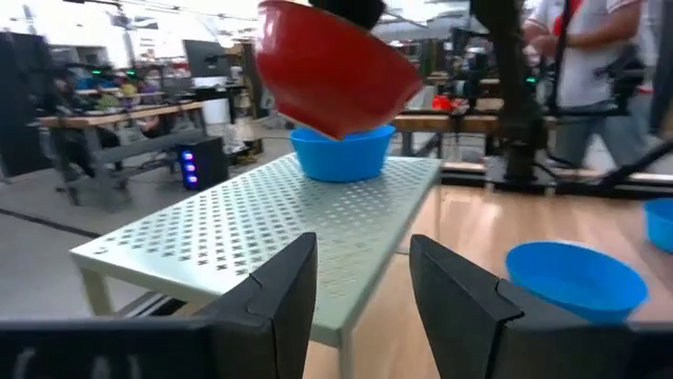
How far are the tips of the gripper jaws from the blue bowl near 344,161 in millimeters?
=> 256
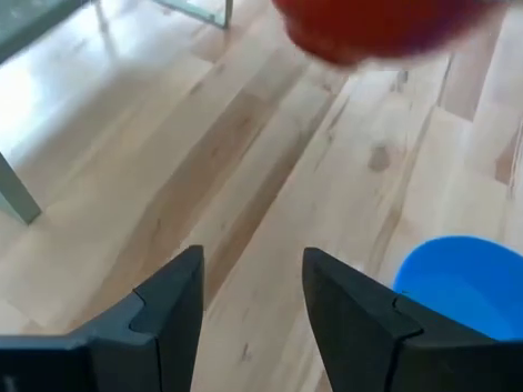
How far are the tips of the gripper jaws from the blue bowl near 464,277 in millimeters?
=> 236
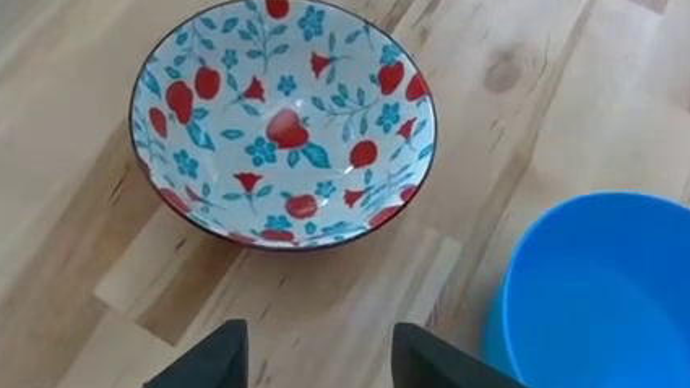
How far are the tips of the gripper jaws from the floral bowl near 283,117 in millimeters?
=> 172
